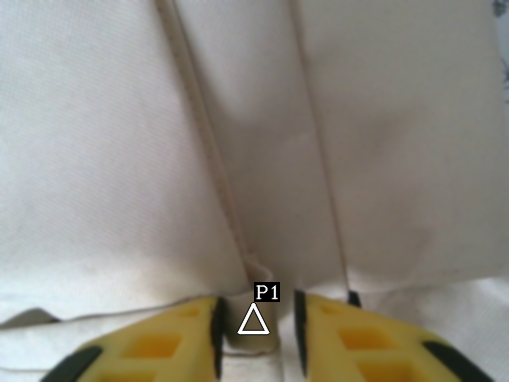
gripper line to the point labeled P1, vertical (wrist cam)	down by 0.4 centimeters
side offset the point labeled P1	left by 0.2 centimeters
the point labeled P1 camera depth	9.5 centimeters
